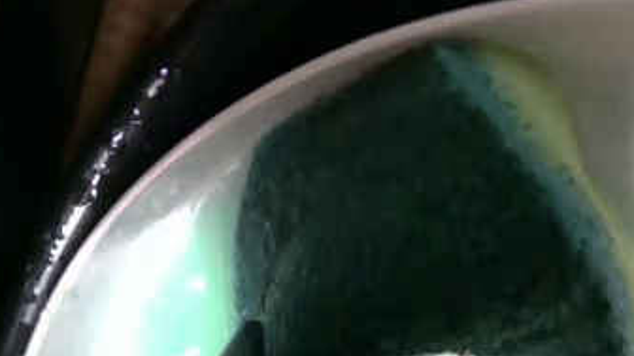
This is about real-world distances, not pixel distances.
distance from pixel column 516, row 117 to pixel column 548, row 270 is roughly 2.4 cm
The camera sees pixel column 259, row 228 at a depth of 10.6 cm.
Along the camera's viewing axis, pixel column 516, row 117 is 9.4 cm out.
